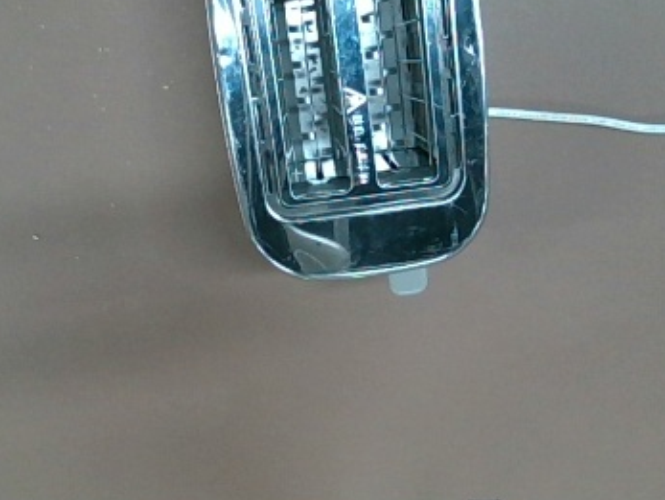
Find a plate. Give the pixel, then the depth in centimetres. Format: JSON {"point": null, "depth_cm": null}
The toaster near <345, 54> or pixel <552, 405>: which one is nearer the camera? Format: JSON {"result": "toaster near <345, 54>"}
